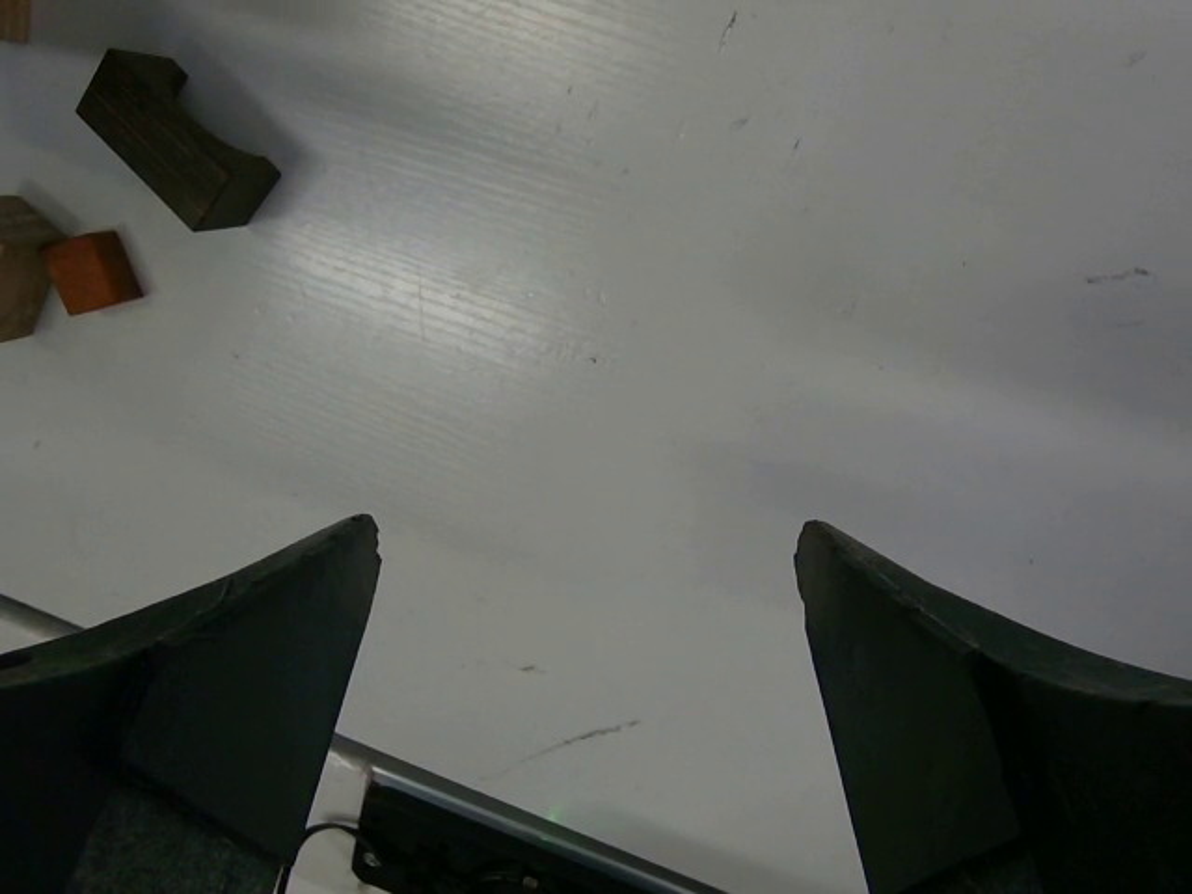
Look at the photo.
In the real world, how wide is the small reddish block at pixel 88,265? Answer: ~1.3 in
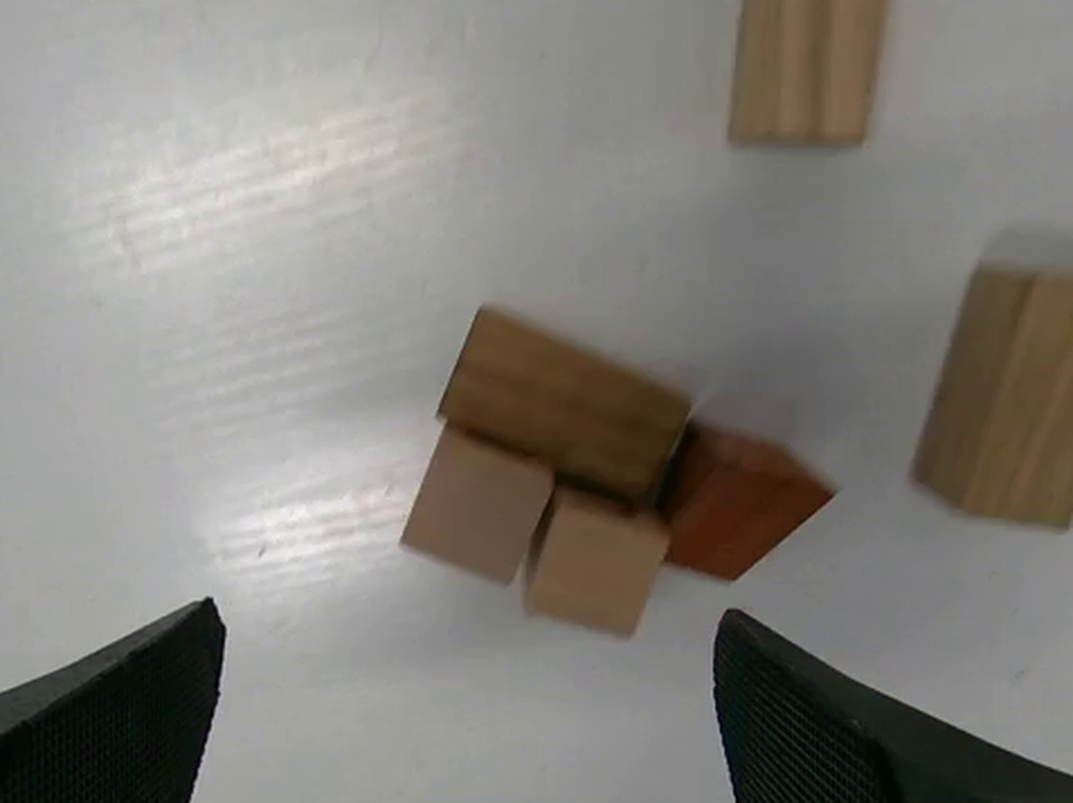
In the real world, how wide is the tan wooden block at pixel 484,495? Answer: ~1.2 in
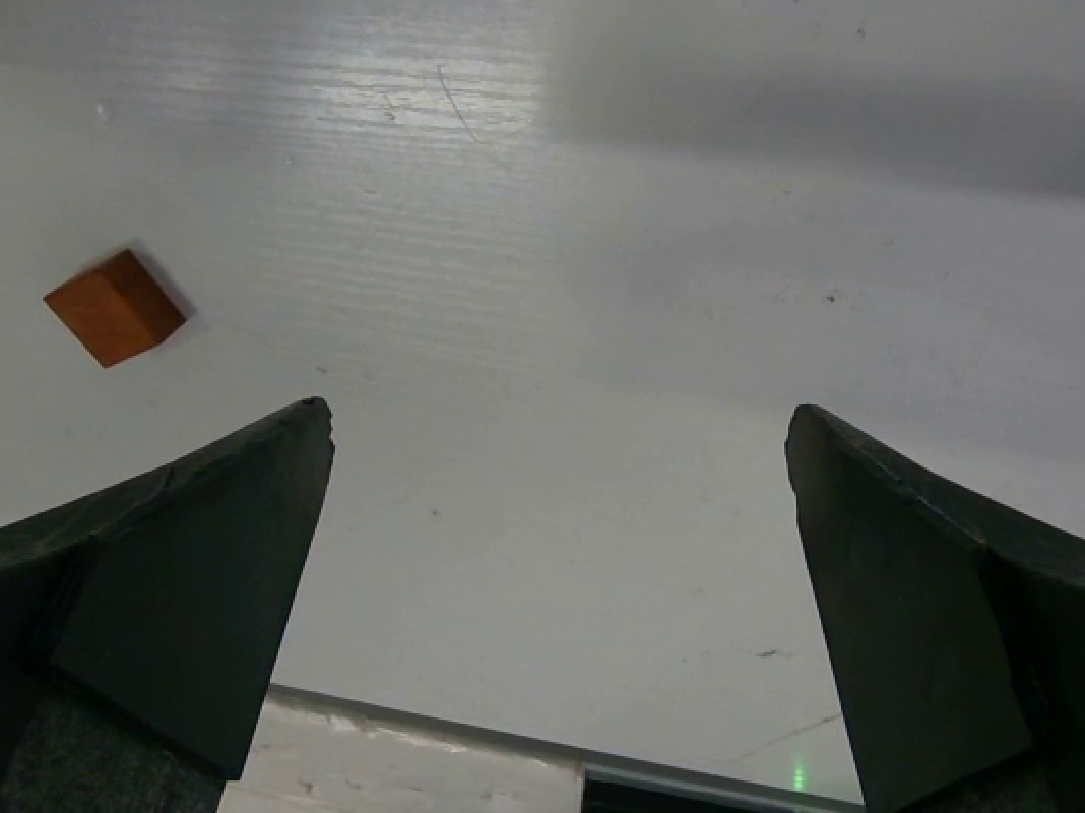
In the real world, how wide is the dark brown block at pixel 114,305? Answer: ~1.3 in
